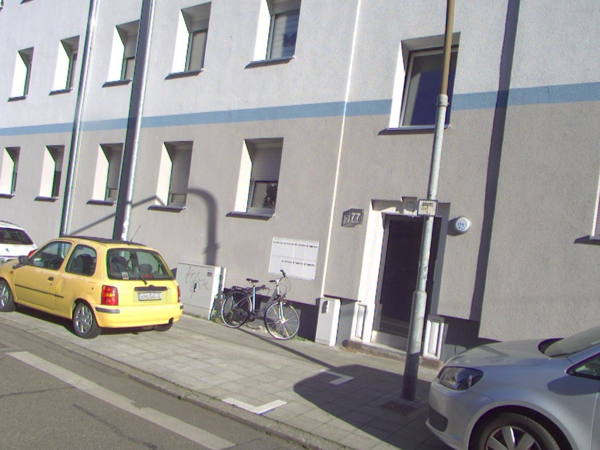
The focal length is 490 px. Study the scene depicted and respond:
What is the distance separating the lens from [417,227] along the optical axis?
981 centimetres

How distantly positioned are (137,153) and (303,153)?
15.6 ft

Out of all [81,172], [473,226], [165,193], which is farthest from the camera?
[81,172]

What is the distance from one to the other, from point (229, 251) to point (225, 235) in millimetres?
345

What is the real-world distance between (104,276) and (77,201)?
7.32 metres

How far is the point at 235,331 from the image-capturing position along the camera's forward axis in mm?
8784

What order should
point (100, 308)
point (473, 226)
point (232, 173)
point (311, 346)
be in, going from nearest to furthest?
1. point (100, 308)
2. point (473, 226)
3. point (311, 346)
4. point (232, 173)

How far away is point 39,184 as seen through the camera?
14601 millimetres

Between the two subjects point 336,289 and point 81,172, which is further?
point 81,172

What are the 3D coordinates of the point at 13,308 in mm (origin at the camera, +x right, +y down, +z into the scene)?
(-4792, 1348, 8070)

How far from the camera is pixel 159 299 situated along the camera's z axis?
743 cm

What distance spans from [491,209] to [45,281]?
692cm

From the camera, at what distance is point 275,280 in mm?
9347

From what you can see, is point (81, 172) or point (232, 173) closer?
point (232, 173)

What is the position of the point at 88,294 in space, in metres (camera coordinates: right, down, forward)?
(-3.02, 0.97, 6.91)

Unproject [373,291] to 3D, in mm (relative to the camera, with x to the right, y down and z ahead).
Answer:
(1285, 1125, 8476)

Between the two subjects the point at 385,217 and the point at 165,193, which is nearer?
the point at 385,217

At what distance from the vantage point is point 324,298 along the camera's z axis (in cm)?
868

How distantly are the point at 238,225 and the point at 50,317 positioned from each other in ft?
12.5

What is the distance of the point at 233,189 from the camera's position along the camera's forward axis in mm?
10222

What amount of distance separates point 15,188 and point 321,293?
40.6 feet

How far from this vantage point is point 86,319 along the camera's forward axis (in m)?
6.87

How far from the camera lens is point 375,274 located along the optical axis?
850 cm
